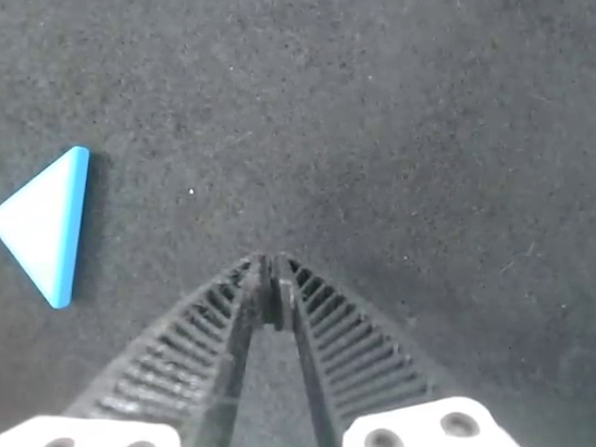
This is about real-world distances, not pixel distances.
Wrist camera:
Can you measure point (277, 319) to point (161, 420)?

roughly 2 inches

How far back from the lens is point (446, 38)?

roughly 6 inches

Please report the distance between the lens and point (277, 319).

roughly 5 inches

